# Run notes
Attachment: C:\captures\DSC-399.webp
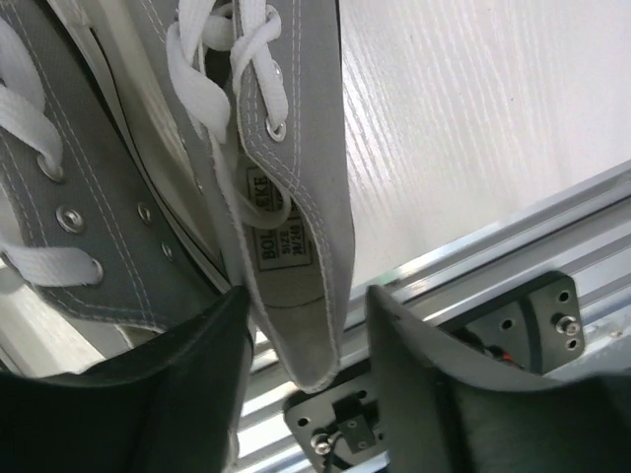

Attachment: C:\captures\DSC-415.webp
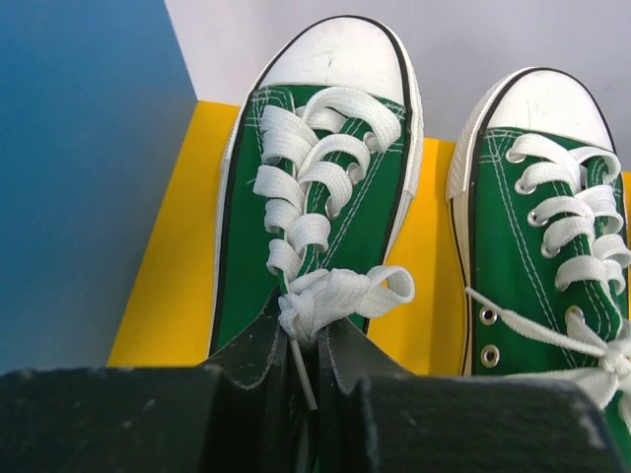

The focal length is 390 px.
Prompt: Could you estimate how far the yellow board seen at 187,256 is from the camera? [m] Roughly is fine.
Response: 0.21

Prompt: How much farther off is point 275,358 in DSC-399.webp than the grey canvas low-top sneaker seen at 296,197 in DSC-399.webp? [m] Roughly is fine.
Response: 0.11

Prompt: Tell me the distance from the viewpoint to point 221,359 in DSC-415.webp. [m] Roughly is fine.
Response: 0.08

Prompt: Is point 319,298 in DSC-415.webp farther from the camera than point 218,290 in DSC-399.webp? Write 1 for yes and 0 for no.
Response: 0

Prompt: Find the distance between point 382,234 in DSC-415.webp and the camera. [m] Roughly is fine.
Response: 0.14

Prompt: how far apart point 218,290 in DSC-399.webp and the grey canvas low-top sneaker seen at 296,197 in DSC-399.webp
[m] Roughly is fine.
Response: 0.07

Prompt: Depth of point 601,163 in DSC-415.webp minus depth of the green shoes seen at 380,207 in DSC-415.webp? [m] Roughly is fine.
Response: 0.04

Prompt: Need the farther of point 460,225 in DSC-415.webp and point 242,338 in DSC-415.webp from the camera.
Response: point 460,225 in DSC-415.webp

